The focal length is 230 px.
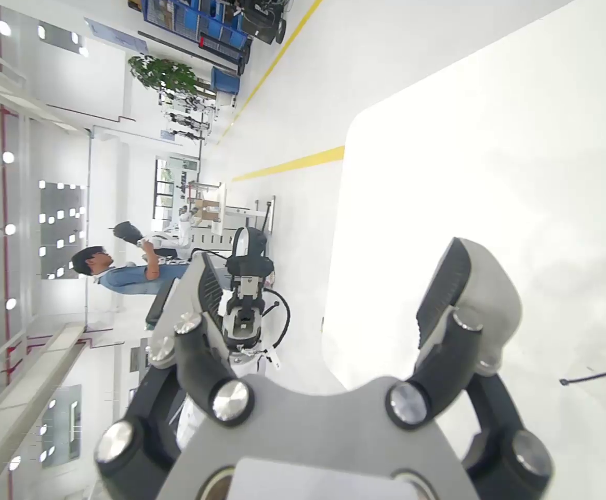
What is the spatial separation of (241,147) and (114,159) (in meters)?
3.202

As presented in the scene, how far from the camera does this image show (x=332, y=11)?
1.833m

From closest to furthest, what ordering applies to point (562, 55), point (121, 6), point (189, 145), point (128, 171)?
point (562, 55), point (121, 6), point (128, 171), point (189, 145)

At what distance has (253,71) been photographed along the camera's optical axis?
402.4 cm

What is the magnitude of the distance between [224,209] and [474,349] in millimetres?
2737

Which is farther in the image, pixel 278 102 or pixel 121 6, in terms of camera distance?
pixel 121 6

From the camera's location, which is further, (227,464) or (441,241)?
(441,241)

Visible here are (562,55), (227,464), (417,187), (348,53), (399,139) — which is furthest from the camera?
(348,53)

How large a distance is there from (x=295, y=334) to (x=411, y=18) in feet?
7.923

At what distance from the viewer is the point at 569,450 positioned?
203 mm

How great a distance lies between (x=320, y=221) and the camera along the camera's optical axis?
1922 mm

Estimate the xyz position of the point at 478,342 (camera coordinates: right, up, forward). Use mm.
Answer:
(51, -27, 65)

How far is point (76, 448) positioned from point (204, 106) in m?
7.657

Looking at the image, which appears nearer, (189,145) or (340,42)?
(340,42)

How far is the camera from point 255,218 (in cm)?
356.0

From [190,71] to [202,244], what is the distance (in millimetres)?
3769

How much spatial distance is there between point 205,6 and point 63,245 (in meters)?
5.290

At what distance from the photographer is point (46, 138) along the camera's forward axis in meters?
5.046

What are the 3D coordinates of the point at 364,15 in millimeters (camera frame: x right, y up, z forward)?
(426, 1608, 1470)

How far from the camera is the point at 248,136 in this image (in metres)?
4.156

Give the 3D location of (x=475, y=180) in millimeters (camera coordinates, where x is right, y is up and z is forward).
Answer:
(222, 90, 273)

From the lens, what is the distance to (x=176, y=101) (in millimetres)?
5433

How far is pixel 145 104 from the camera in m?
5.572
